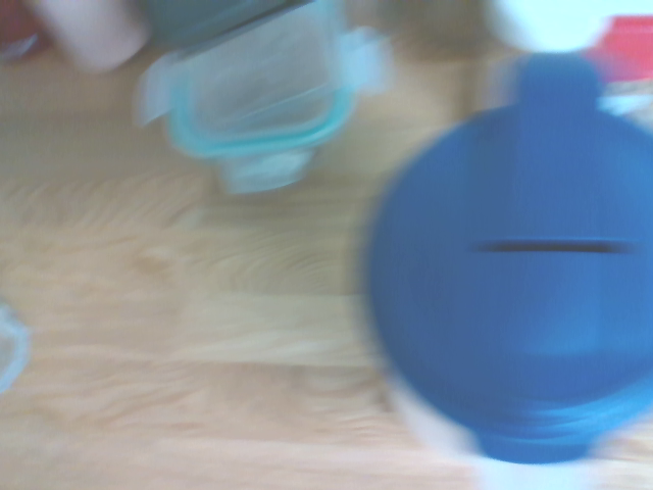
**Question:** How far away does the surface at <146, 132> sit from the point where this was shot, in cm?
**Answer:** 50.6

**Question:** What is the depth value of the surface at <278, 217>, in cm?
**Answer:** 46.8

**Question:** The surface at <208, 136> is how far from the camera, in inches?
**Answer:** 17.7

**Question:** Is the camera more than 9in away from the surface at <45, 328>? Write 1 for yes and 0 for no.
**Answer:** 1

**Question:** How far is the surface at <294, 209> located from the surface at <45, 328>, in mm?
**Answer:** 206

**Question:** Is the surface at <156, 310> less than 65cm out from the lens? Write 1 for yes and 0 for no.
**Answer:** 1

